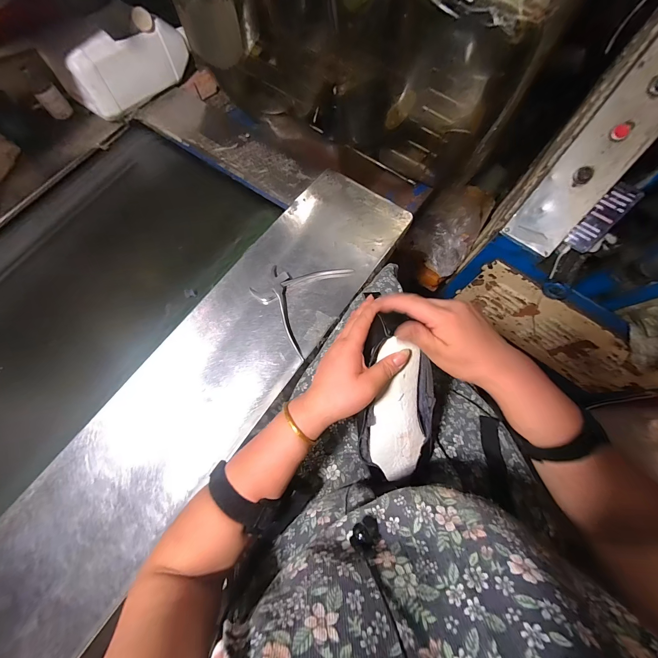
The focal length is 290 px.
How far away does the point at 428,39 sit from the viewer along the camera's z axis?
0.456 m

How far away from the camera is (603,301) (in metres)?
0.785

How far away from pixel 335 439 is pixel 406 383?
5.61 inches

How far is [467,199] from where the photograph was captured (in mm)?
1115

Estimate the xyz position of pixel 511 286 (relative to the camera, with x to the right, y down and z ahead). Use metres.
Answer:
(0.535, -0.123, 0.858)

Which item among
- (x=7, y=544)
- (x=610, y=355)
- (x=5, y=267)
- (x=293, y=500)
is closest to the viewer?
(x=293, y=500)

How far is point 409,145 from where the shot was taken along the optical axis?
33.02 inches

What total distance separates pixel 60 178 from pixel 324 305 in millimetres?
683

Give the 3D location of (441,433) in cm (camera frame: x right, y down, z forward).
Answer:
(17.8, 16.5, 46.3)

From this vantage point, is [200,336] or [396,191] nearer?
[200,336]

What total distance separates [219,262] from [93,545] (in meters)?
0.507

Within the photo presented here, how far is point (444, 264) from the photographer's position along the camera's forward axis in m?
0.981

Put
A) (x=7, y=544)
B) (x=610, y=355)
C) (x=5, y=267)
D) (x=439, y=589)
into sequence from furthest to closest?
(x=610, y=355) → (x=5, y=267) → (x=7, y=544) → (x=439, y=589)

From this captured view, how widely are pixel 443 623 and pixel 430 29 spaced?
69.2 cm

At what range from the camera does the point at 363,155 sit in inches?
28.44

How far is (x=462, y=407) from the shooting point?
0.487 m

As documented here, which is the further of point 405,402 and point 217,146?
point 217,146

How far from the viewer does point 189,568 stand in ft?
0.845

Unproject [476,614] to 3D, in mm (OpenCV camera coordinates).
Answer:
(93, 180, 185)

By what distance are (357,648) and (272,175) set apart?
2.356 ft

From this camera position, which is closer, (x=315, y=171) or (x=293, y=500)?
(x=293, y=500)

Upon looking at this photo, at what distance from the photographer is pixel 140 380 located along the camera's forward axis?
0.494 m

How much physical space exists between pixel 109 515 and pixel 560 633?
1.804 feet
